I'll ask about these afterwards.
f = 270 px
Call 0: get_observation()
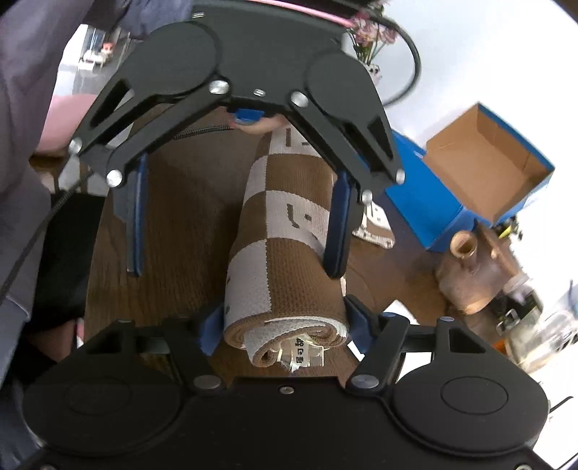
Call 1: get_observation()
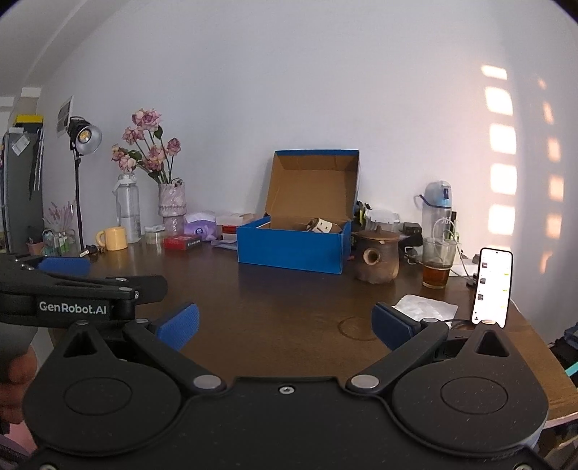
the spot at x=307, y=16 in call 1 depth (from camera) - 834 mm
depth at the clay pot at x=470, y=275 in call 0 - 310 mm
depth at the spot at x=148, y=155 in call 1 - 1055 mm
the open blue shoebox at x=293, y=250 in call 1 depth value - 688 mm
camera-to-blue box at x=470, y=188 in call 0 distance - 564 mm
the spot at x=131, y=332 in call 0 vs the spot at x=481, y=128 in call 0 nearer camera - The spot at x=131, y=332 in call 0
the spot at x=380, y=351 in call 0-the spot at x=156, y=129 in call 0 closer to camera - The spot at x=380, y=351 in call 0
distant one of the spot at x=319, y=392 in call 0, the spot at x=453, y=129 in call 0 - The spot at x=453, y=129 in call 0
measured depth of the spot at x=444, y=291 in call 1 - 525 mm
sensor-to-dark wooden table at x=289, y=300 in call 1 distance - 519 mm
